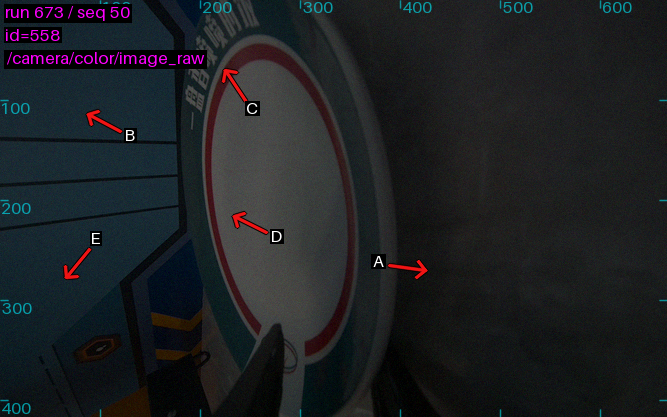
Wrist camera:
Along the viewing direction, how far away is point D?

Roughly 16.4 cm.

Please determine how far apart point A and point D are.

approx 13.0 cm

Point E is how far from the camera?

Looks like 24.2 cm.

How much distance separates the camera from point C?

It's 13.0 cm away.

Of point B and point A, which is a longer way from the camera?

Point B is farther.

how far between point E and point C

Around 27.9 cm.

